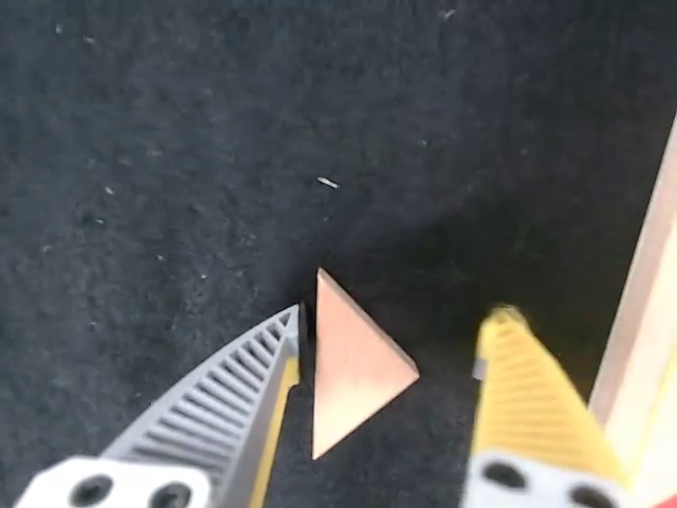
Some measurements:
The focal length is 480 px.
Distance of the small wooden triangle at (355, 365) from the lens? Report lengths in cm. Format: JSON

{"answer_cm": 11.6}

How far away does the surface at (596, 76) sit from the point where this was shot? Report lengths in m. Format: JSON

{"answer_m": 0.098}

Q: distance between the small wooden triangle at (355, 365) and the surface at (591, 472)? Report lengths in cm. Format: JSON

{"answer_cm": 5.5}

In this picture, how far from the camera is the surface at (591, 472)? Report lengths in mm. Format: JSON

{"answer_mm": 73}

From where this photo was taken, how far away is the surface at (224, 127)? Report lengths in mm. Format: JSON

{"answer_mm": 103}

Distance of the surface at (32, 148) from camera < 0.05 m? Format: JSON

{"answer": false}

